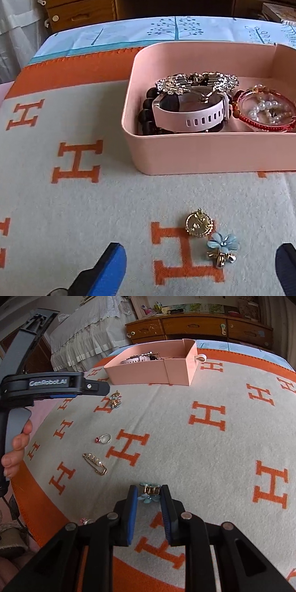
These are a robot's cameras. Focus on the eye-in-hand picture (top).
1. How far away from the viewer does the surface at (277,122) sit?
19.6 cm
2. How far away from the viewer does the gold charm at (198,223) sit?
15.6 cm
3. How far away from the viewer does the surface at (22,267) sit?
15.6 cm
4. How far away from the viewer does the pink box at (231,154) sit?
16.2 cm
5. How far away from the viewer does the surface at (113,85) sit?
26.8 cm
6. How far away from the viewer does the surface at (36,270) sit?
15.4 cm
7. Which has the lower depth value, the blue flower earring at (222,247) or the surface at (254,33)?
the blue flower earring at (222,247)
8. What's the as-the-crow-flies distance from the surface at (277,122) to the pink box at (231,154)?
7.3 cm
